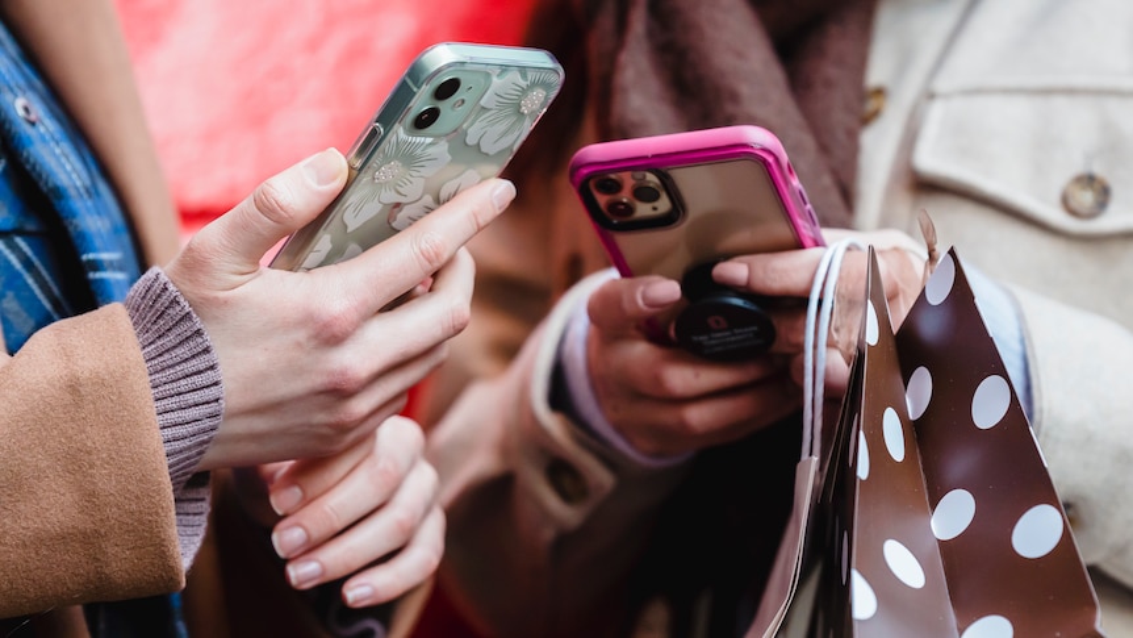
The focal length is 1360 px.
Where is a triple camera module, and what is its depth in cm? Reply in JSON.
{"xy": [634, 199], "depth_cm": 48.1}
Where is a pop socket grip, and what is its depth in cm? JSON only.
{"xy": [720, 320], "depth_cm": 51.1}
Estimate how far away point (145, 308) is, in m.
0.44
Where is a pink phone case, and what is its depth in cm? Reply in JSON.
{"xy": [693, 199], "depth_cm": 47.7}
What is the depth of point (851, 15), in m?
0.69
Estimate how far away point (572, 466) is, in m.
0.64
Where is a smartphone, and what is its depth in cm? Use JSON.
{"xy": [429, 145], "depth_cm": 44.1}
